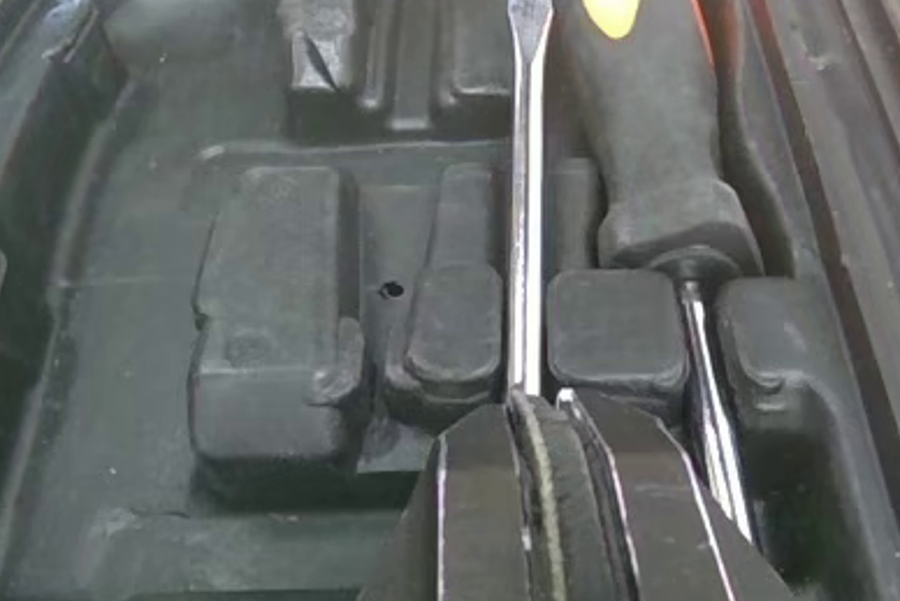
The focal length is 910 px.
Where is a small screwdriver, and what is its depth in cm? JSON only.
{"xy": [634, 33], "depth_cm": 15.3}
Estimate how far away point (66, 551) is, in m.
0.126
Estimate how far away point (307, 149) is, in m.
0.175
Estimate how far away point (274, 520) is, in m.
0.127
